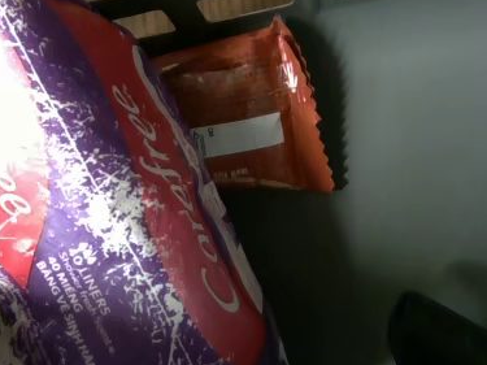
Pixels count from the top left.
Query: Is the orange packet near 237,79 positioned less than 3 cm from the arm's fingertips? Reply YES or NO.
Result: NO
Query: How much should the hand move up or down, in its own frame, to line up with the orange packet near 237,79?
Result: up by 4.0 cm
